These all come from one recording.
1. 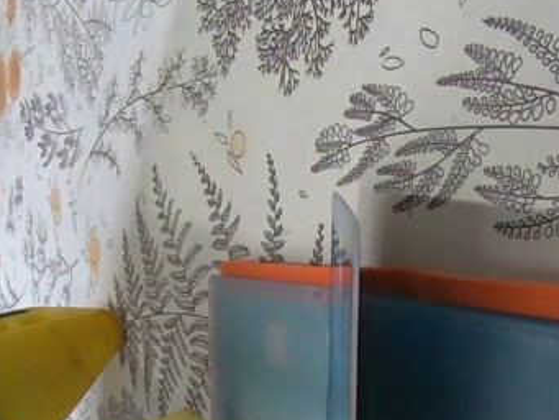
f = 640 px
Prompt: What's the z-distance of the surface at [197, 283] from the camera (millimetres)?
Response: 201mm

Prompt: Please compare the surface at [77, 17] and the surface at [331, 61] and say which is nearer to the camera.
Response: the surface at [331, 61]

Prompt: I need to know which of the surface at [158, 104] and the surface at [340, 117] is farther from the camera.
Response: the surface at [158, 104]

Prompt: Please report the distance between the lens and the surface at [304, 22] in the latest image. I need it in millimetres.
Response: 156mm

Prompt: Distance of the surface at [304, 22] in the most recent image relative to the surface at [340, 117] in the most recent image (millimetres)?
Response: 27mm

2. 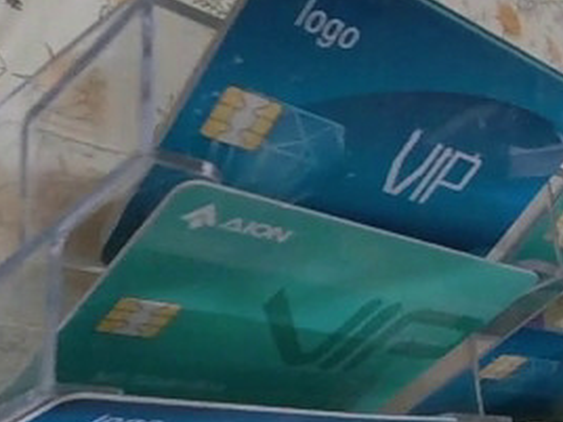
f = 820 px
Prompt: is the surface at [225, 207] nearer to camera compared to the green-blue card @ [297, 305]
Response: yes

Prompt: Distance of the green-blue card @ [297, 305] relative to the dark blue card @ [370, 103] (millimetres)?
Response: 34mm

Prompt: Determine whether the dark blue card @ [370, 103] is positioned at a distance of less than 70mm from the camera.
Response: no

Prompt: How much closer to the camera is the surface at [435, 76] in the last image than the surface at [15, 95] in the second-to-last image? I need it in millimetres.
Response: 258mm

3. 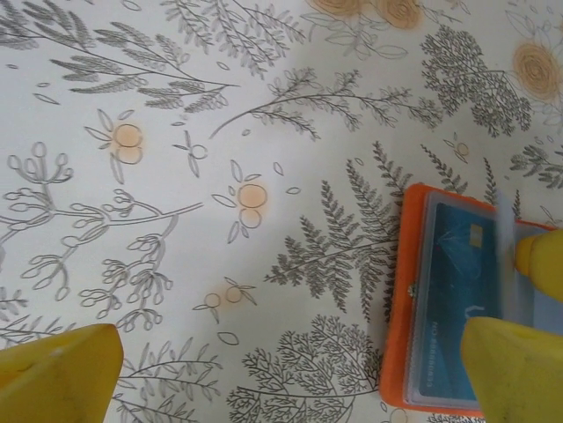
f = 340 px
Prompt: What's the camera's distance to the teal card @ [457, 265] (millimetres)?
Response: 163mm

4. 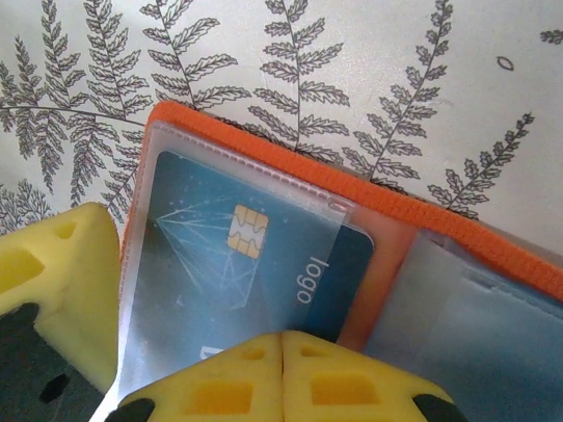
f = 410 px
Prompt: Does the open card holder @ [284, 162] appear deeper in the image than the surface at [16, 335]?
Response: yes

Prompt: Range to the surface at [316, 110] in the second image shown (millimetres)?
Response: 124mm

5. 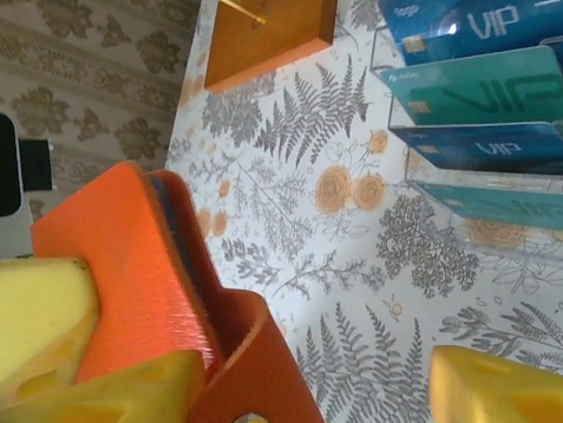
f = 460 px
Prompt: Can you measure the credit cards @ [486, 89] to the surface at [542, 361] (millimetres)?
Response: 144mm

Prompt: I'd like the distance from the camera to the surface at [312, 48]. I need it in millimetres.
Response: 428mm

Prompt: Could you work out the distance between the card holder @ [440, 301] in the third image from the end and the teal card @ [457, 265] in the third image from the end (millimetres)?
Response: 20mm

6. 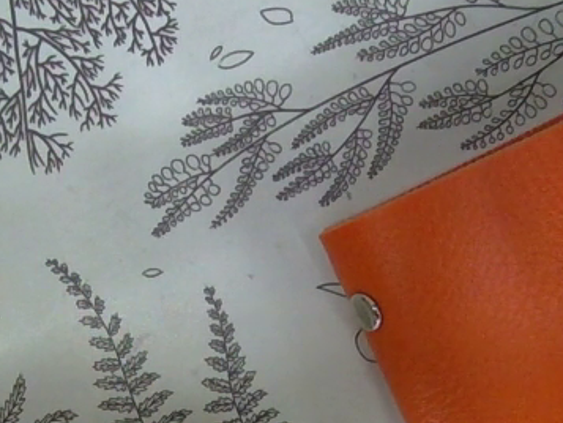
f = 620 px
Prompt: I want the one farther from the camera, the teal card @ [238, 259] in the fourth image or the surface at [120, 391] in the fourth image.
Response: the surface at [120, 391] in the fourth image

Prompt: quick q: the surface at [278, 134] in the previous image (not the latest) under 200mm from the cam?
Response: no

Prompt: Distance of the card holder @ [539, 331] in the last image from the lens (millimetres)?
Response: 91mm

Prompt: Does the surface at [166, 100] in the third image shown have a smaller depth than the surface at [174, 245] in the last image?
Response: no

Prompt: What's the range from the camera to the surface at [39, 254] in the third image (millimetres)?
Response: 127mm

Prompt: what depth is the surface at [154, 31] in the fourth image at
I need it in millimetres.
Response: 98mm

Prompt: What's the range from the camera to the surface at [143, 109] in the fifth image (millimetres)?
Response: 725mm

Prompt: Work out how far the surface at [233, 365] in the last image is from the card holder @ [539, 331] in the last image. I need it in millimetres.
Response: 49mm

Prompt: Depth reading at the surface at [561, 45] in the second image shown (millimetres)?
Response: 478mm

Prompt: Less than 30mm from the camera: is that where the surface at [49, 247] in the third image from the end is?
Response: no

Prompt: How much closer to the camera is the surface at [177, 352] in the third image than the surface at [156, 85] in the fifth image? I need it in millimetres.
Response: 599mm

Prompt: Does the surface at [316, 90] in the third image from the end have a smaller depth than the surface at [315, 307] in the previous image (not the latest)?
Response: yes

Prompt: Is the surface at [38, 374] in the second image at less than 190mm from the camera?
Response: yes

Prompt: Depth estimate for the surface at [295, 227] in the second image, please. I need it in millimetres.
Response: 119mm

